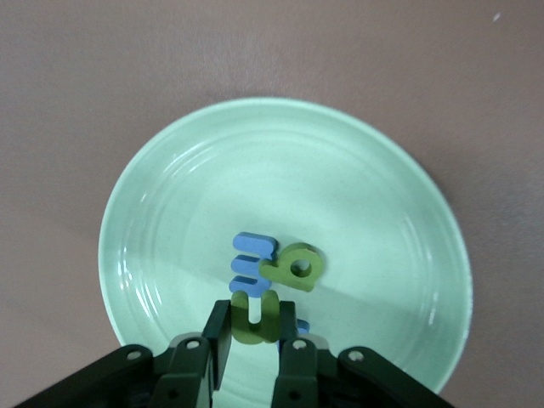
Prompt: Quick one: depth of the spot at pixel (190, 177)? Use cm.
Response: Maybe 19.0 centimetres.

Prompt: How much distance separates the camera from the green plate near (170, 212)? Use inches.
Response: Maybe 7.8 inches.

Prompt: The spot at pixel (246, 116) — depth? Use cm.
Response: The spot at pixel (246, 116) sits about 16.5 centimetres away.

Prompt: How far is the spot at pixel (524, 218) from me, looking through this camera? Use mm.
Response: 164 millimetres, roughly.

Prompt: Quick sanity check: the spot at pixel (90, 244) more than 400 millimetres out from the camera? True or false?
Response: false

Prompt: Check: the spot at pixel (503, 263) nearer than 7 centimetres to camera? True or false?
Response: false

